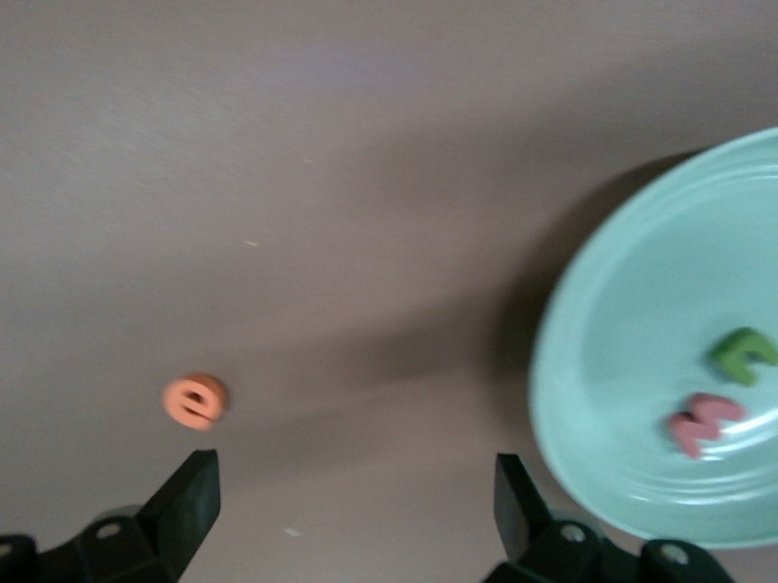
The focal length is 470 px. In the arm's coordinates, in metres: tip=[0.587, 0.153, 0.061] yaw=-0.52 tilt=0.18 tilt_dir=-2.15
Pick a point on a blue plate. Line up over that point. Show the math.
Blue plate: at (678, 270)
Spot straight below the gripper: (369, 377)
Gap right in the image ≈ 0.137 m
Gap up in the image ≈ 0.054 m
Image right, in the arm's axes = (cos(yaw), sin(yaw)) = (cos(-0.52), sin(-0.52)) = (0.868, -0.497)
Image up, in the arm's axes = (-sin(yaw), cos(yaw)) = (0.497, 0.868)
Move = gap right · image right + gap up · image up = 0.137 · (0.868, -0.497) + 0.054 · (0.497, 0.868) = (0.146, -0.021) m
Target = tip + move = (0.587, 0.153) + (0.146, -0.021) = (0.733, 0.132) m
Length of the move = √(0.146² + (-0.021)²) = 0.148 m
Lined up already (within 0.02 m)? 0.148 ≥ 0.02, so no
